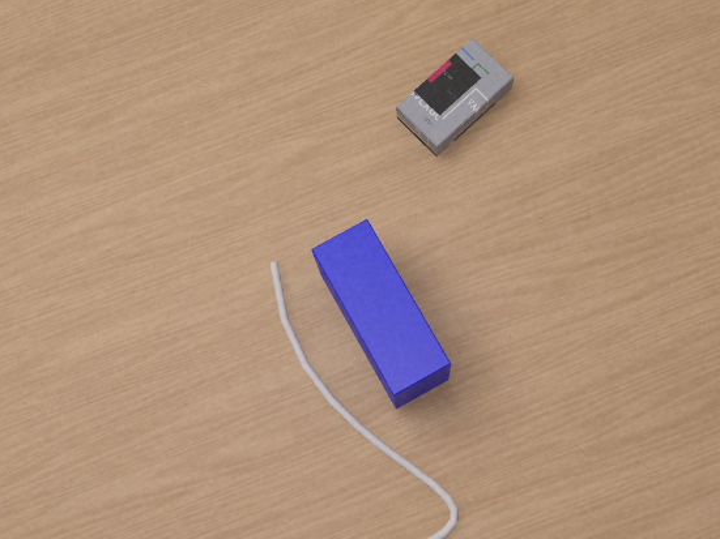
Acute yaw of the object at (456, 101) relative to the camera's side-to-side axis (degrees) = 43
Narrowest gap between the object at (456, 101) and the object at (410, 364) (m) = 0.073
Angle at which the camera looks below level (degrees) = 77
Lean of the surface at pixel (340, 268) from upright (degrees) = 90
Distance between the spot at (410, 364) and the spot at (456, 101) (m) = 0.186
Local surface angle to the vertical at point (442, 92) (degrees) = 90
